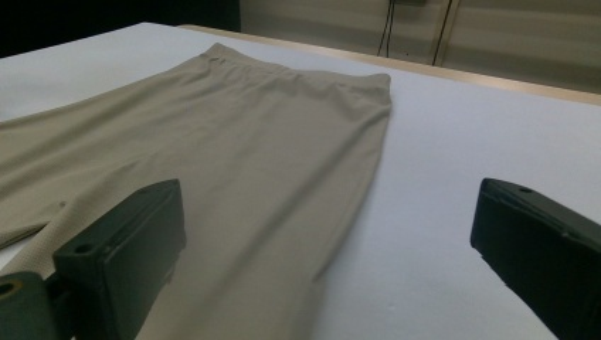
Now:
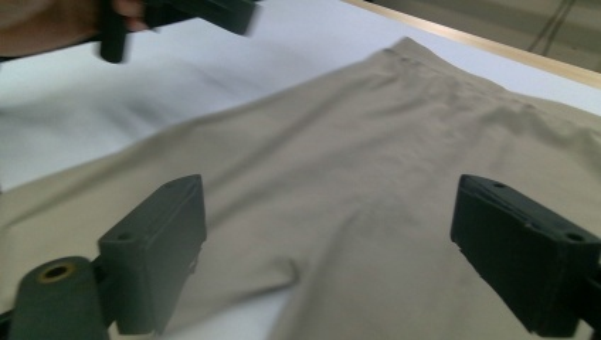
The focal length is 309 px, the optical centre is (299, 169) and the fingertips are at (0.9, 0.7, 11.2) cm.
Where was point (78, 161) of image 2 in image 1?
out of view
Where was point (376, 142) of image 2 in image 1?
[173, 117]
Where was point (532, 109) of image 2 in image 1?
[301, 77]
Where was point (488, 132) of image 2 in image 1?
[267, 97]
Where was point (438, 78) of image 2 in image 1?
[238, 68]
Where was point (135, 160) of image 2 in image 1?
out of view
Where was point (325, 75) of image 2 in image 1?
[142, 79]
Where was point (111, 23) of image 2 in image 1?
out of view
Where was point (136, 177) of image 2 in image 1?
out of view
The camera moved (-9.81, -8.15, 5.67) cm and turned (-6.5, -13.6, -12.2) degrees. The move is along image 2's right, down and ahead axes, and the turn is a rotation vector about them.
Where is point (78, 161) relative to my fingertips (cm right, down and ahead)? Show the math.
Same point in image 1: out of view, so can't triangulate
Depth by eye ≈ 24.3 cm
Right of the camera ≈ -17.6 cm
Down from the camera ≈ -0.6 cm
From the fingertips = (right, down, depth) - fingertips = (-17.6, -0.6, 24.3) - (0.9, 0.7, 11.2) = (-18.5, -1.3, 13.1) cm
Would closing now pinch that exact spot? no
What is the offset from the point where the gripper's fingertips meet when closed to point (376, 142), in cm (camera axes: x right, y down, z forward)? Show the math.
Same point in image 1: (173, 117)
Lens distortion: small
Corrected for the turn = (173, 117) rotated by (6.5, 13.6, 12.2) degrees = (266, 67)
Disparity in x = 266 - 376 = -110 px
Pixels from centre = 266 - 299 = -33 px
Depth = (focal length * move right - pixels from centre * move ahead) / disparity = (309 * (-9.81) - (-33) * 5.67) / (-110) = (-3031.29 - (-187.11)) / (-110) = -2844.18 / (-110) = 25.9 cm
Right of the camera = (x - centre x) * depth / focal length = (376 - 299) * 25.9 / 309 = 6.5 cm
Down from the camera = (y - centre y) * depth / focal length = (142 - 169) * 25.9 / 309 = -2.3 cm
From the fingertips = (right, down, depth) - fingertips = (6.5, -2.3, 25.9) - (0.9, 0.7, 11.2) = (5.6, -3.0, 14.7) cm
Would closing now pinch that exact spot? no
